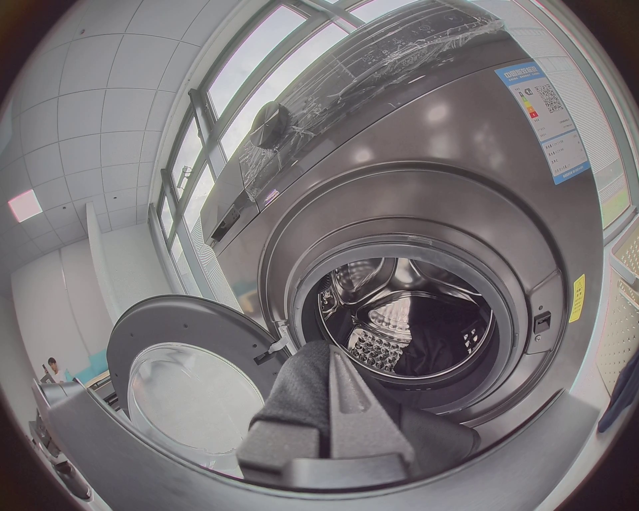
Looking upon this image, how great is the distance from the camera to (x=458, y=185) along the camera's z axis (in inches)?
4.59

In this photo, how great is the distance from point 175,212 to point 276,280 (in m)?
3.050

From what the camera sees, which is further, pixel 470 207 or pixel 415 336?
pixel 415 336

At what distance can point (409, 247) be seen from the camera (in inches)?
6.04

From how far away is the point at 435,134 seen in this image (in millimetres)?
109

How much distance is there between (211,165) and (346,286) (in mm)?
1555

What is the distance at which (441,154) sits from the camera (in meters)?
0.113

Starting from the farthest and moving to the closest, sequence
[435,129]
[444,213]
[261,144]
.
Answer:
[261,144] → [444,213] → [435,129]

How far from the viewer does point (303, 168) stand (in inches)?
7.04

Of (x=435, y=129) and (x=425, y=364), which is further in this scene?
(x=425, y=364)

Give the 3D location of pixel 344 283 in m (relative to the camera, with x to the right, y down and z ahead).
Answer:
(0.083, 0.097, 0.571)

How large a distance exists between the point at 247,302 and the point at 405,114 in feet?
1.295

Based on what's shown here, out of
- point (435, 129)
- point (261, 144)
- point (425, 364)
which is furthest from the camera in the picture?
point (425, 364)

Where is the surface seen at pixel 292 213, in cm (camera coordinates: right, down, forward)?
(-3.5, -5.2, 21.2)

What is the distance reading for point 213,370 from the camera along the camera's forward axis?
0.231 meters

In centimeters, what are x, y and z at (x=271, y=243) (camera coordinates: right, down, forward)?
(-7.2, -1.6, 24.8)

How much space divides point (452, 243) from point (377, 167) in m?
0.099

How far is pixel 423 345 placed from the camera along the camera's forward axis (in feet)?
1.053

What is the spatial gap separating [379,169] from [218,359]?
37.1cm

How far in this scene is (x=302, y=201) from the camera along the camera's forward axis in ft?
0.649

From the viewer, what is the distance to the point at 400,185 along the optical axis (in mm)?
143
